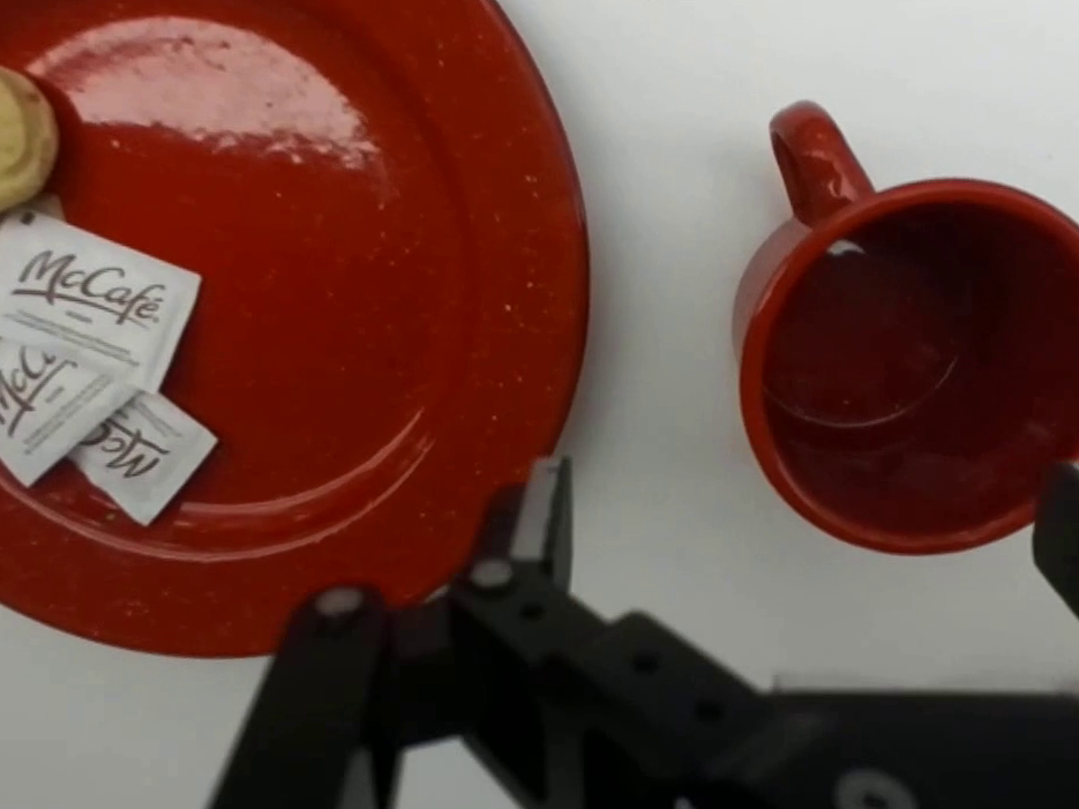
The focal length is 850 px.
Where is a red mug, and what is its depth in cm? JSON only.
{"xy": [934, 319], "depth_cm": 27.5}
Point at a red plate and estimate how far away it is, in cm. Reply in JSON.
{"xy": [313, 145], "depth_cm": 26.6}
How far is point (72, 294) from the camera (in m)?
0.27
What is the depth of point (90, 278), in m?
0.27
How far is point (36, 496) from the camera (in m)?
0.29
